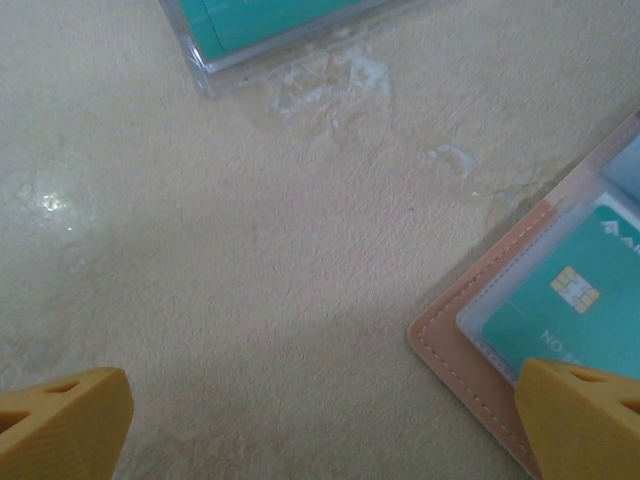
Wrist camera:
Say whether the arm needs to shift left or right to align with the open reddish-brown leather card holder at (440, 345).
right
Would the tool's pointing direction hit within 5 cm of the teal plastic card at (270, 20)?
No
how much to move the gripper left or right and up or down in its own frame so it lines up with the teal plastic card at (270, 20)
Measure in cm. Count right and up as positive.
[-1.6, 8.0]
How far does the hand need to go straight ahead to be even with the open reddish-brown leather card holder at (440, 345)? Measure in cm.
1.7
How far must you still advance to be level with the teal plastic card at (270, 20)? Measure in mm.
76
